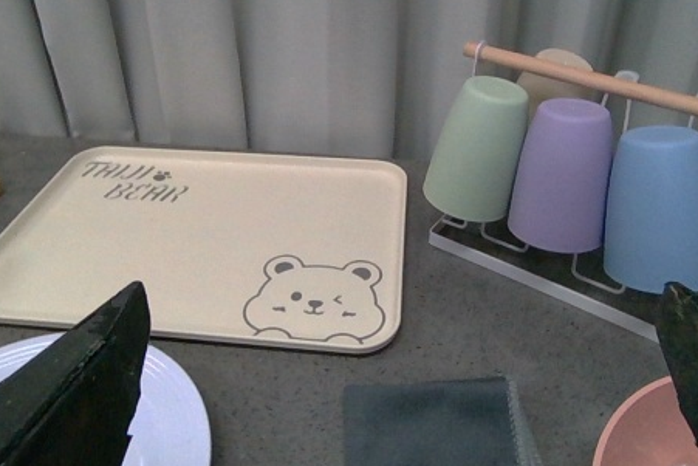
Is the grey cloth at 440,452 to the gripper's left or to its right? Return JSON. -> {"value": "right"}
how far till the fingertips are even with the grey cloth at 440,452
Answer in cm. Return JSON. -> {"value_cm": 16.3}
